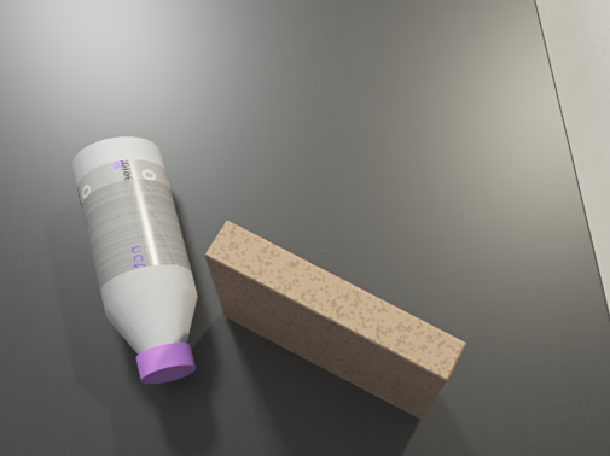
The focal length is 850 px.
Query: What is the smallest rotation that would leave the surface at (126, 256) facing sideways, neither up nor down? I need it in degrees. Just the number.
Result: 79
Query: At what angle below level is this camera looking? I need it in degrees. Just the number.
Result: 67
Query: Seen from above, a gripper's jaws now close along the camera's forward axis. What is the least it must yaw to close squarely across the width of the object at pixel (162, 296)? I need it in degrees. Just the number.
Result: 75
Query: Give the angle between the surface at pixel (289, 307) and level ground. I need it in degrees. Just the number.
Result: 90
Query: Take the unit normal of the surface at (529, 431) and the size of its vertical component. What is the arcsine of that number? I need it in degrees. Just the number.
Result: 90
